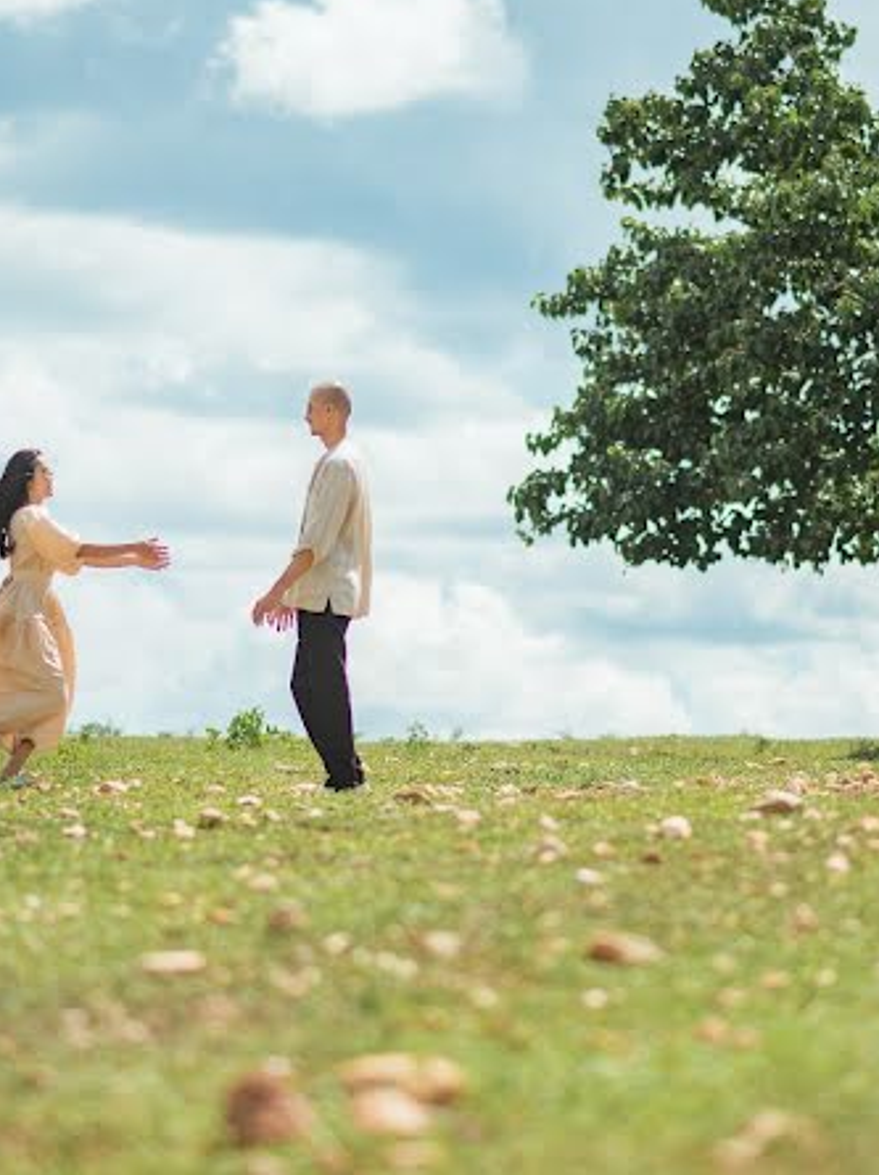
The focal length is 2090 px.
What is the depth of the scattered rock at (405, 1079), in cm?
594.9
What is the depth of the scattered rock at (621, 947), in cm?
774.6
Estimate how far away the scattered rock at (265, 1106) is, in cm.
559.0
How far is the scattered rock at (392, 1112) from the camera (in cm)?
562.1
